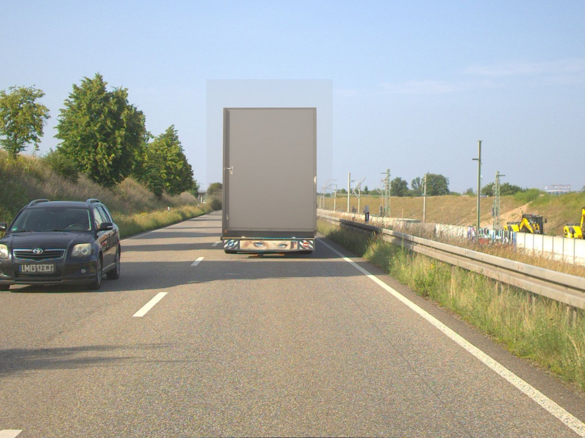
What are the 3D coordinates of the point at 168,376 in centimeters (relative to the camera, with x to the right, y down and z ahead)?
(-106, 135, 1076)

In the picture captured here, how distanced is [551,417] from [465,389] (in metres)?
1.40

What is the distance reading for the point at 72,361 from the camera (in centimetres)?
1168

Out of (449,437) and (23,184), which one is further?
(23,184)

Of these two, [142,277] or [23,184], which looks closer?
[142,277]

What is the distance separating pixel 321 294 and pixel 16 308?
16.4 feet

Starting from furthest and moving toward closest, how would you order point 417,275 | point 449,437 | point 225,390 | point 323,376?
point 417,275, point 323,376, point 225,390, point 449,437

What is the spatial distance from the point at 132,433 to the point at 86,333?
20.0ft

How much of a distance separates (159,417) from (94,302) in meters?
9.76

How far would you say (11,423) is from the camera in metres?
8.49

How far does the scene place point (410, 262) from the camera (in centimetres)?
2403

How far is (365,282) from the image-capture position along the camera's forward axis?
22.8 m

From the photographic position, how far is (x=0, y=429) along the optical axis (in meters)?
8.31

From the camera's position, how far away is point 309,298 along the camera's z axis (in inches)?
750

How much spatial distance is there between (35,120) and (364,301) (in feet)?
151

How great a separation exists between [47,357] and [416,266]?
12808 millimetres

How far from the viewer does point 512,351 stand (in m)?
12.6

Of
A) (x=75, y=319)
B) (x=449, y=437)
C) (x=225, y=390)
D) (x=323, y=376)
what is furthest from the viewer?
(x=75, y=319)

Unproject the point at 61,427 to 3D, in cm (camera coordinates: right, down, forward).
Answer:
(-156, 140, 847)

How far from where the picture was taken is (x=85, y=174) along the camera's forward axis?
75.6 meters

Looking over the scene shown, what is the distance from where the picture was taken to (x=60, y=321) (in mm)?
15508

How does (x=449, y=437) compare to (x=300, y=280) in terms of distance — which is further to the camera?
(x=300, y=280)

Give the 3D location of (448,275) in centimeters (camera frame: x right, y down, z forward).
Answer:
(239, 87, 1925)
